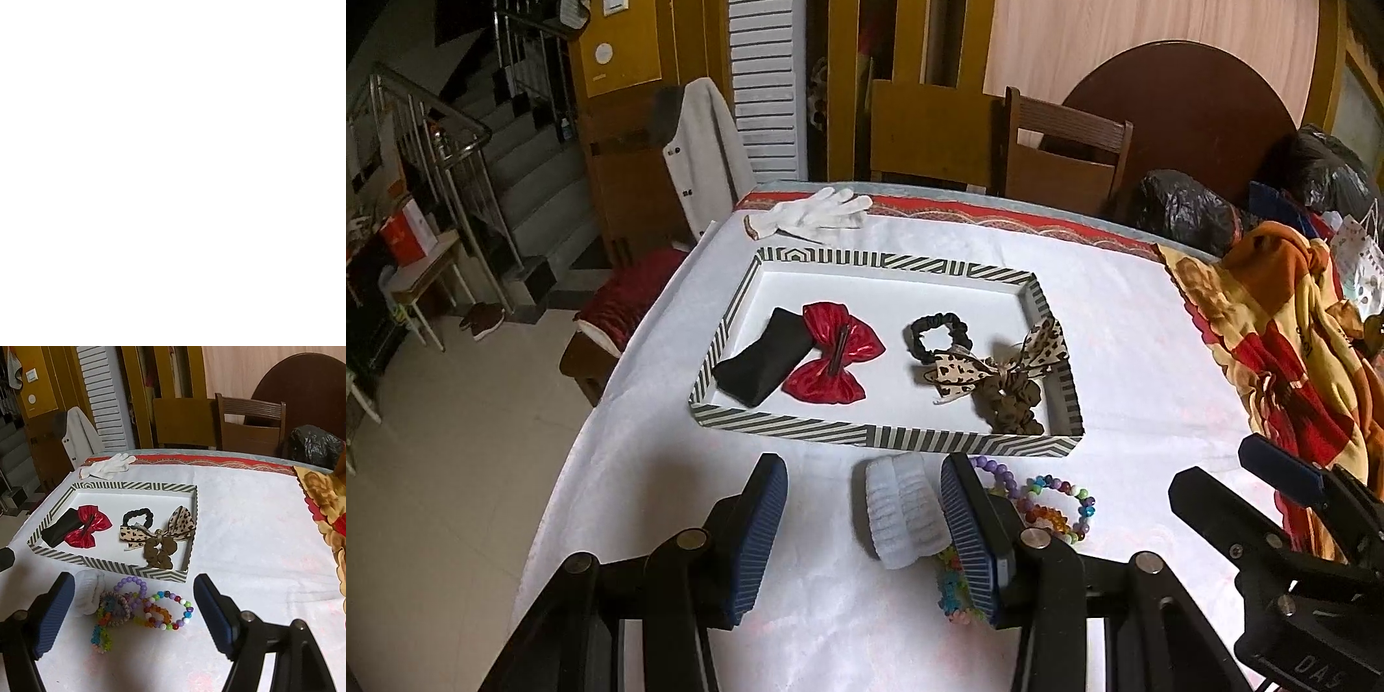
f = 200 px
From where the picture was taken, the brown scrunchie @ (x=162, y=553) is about 33 centimeters away.
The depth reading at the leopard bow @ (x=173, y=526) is 35 centimeters.
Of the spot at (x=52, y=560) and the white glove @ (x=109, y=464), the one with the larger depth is the white glove @ (x=109, y=464).
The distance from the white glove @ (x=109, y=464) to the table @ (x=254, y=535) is 49 centimeters.
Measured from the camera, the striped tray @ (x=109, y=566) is 31 centimeters away.
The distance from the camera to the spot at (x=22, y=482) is 194 centimeters.
